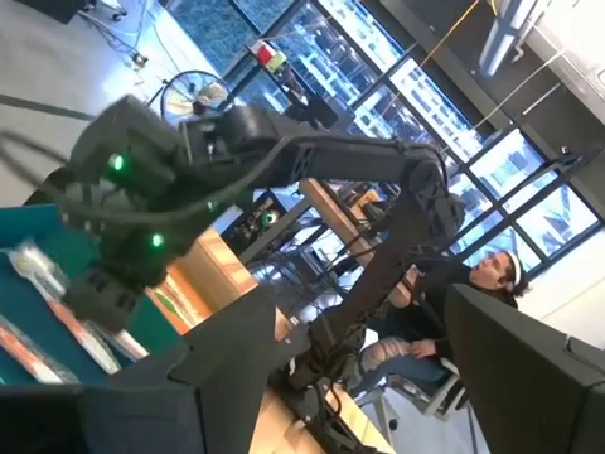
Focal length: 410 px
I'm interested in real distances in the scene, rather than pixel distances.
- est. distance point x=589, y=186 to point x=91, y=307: 14.4 ft
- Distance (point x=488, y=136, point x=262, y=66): 7.5 ft
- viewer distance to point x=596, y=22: 9.9 ft
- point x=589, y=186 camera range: 11.9 ft
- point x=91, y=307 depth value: 1.1 ft
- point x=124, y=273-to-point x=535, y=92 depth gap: 10.8 ft
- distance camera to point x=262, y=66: 13.4 ft
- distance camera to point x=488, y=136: 12.3 ft
